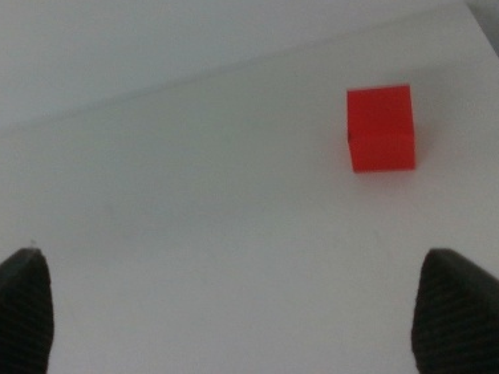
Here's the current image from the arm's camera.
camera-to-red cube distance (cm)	47
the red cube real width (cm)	5
